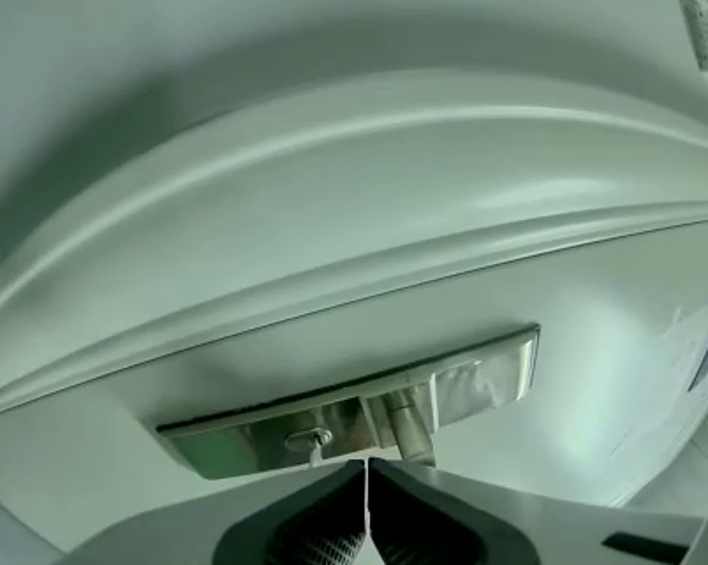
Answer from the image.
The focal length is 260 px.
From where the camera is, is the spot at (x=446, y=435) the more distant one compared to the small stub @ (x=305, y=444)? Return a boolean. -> True
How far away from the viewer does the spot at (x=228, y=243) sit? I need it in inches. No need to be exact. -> 5 inches
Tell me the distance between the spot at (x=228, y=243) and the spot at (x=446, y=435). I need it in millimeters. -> 240 millimeters
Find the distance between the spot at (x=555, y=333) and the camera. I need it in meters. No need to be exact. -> 0.19 meters
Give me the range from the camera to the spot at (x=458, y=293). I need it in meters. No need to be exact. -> 0.17 meters
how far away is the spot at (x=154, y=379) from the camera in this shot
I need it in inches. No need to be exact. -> 6 inches
